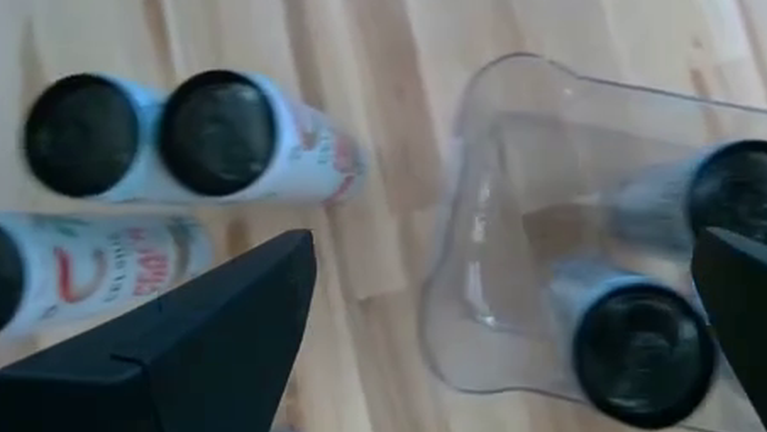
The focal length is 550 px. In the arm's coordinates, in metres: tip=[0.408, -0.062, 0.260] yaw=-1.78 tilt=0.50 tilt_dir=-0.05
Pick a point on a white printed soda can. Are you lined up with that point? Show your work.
White printed soda can: at (14, 273)
Where the gripper would land: (507, 236)
Gap right in the picture: about -0.210 m
Gap up in the picture: about -0.016 m
Picture right, in the arm's axes = (cos(yaw), sin(yaw)) = (cos(-1.78), sin(-1.78)) = (-0.208, -0.978)
Picture up, in the arm's axes = (-sin(yaw), cos(yaw)) = (0.978, -0.208)
Move = gap right * picture right + gap up * picture up = -0.210 * (-0.208, -0.978) + (-0.016) * (0.978, -0.208) = (0.028, 0.209) m
Target = tip + move = (0.408, -0.062) + (0.028, 0.209) = (0.436, 0.147) m
Length of the move = sqrt(0.028^2 + 0.209^2) = 0.211 m
Lined up (within 0.02 m)? 0.211 >= 0.02, so no
